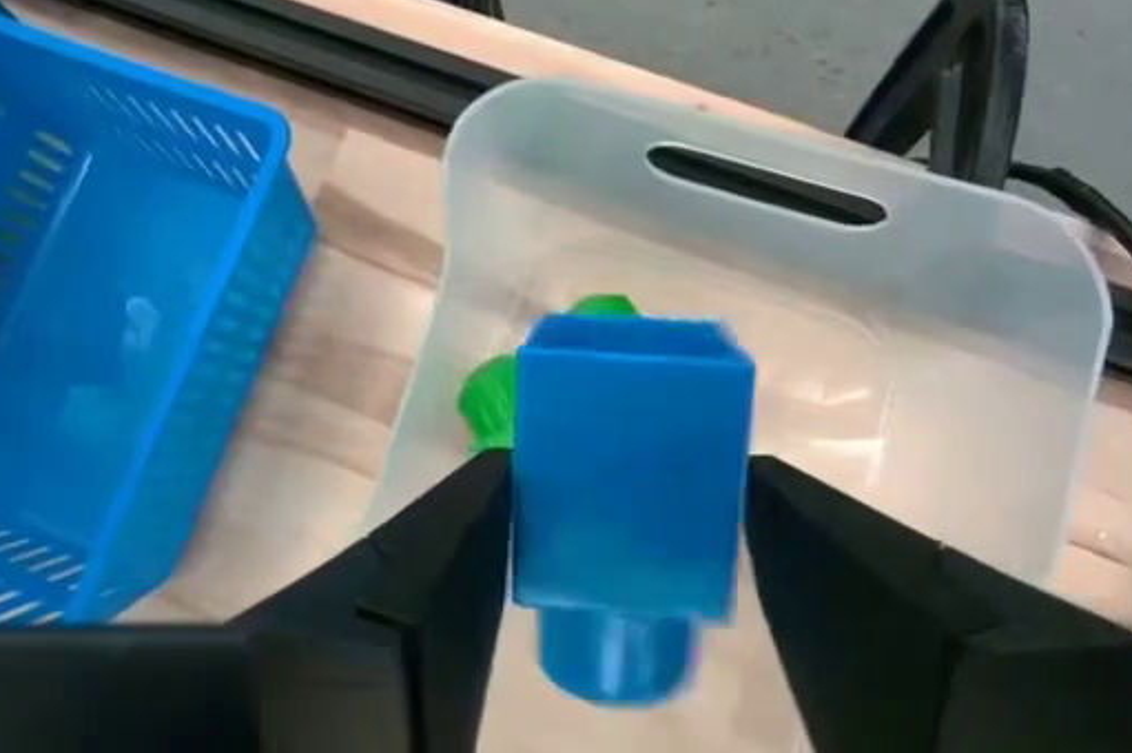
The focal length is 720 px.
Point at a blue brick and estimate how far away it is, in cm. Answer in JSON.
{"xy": [632, 455], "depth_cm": 9.4}
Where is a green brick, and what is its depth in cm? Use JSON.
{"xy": [490, 390], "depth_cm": 19.7}
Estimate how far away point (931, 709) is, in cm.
6.1
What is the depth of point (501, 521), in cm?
9.3
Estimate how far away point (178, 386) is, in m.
0.177
